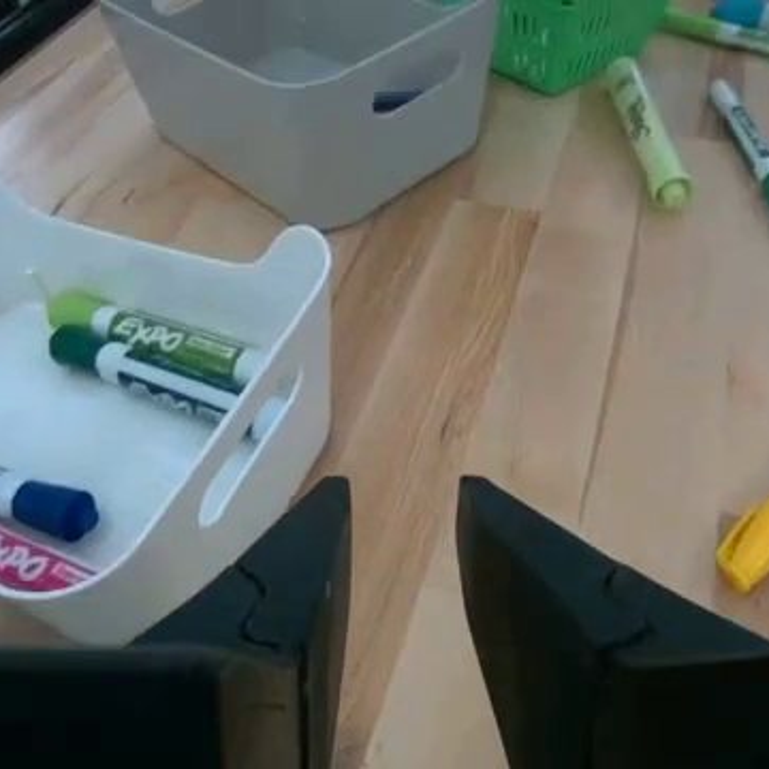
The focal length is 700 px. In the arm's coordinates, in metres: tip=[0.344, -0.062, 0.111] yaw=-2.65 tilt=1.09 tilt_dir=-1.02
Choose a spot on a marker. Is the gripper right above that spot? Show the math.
Marker: at (759, 541)
Where the gripper would land: (432, 736)
Offset right in the image ≈ 0.105 m
Offset up in the image ≈ 0.048 m
Image right, in the arm's axes = (cos(yaw), sin(yaw)) = (cos(-2.65), sin(-2.65)) = (-0.882, -0.472)
Image up, in the arm's axes = (-sin(yaw), cos(yaw)) = (0.472, -0.882)
Move = offset right × image right + offset up × image up = 0.105 × (-0.882, -0.472) + 0.048 × (0.472, -0.882) = (-0.070, -0.092) m
Goal = tip + move = (0.344, -0.062) + (-0.070, -0.092) = (0.274, -0.154) m
Distance to move = √((-0.070)² + (-0.092)²) = 0.116 m
Lined up (within 0.02 m)? 0.116 ≥ 0.02, so no
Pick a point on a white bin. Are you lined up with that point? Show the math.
White bin: at (304, 43)
Where the gripper would land: (432, 736)
Offset right in the image ≈ -0.046 m
Offset up in the image ≈ 0.420 m
Image right, in the arm's axes = (cos(yaw), sin(yaw)) = (cos(-2.65), sin(-2.65)) = (-0.882, -0.472)
Image up, in the arm's axes = (-sin(yaw), cos(yaw)) = (0.472, -0.882)
Move = offset right × image right + offset up × image up = -0.046 × (-0.882, -0.472) + 0.420 × (0.472, -0.882) = (0.239, -0.349) m
Goal = tip + move = (0.344, -0.062) + (0.239, -0.349) = (0.583, -0.411) m
Distance to move = √(0.239² + (-0.349)²) = 0.423 m
Lined up (within 0.02 m)? 0.423 ≥ 0.02, so no
